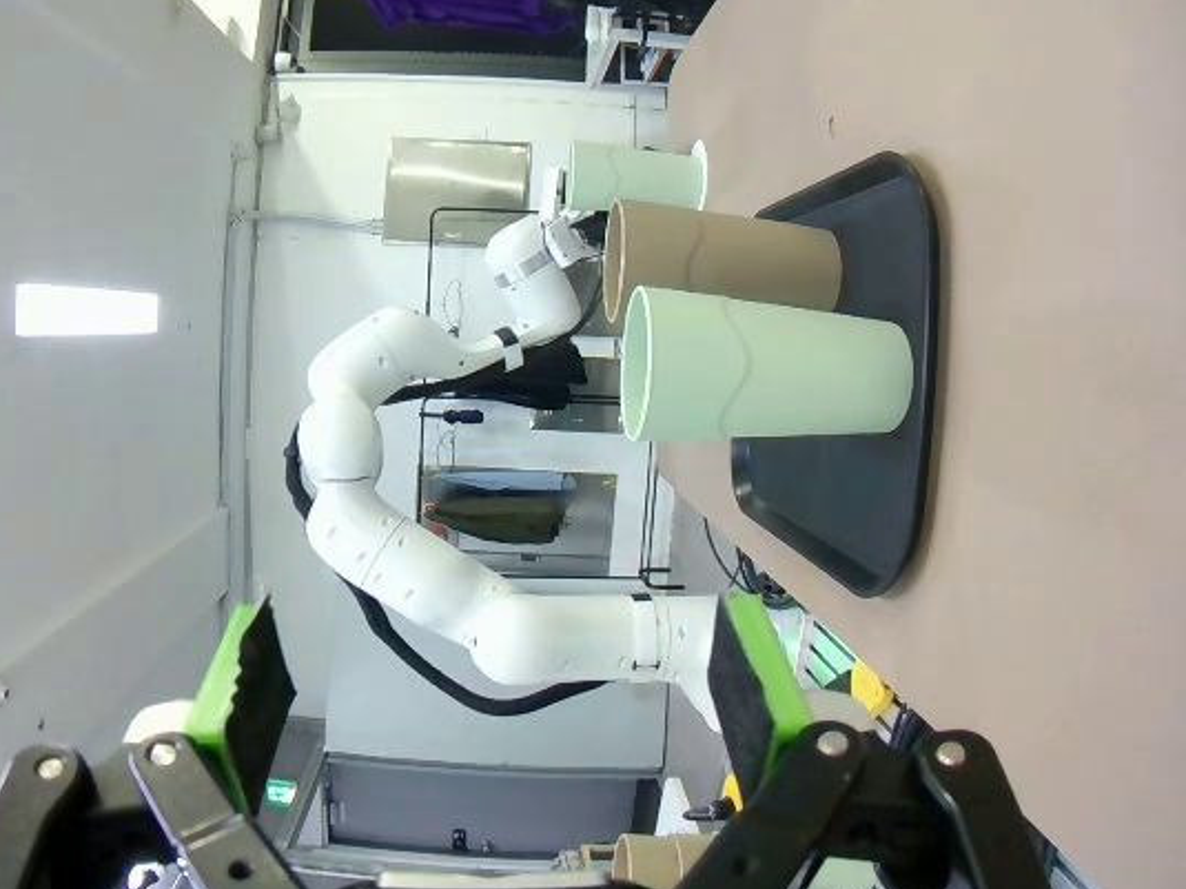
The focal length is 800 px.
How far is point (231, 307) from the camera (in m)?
4.26
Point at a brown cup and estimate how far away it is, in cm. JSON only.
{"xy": [661, 247], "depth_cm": 50.2}
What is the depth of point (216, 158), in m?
3.98
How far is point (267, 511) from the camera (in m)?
4.42
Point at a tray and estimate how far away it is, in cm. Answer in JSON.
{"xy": [839, 497], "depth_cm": 49.9}
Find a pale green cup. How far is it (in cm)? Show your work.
Pixel: (714, 369)
Edges: (767, 304), (767, 435)
Apparent size = 435 − 304 = 131 px
Real size ≈ 7.1 cm
Depth = focal length × real size ÷ apparent size = 800 × 7.1 ÷ 131 = 43.4 cm
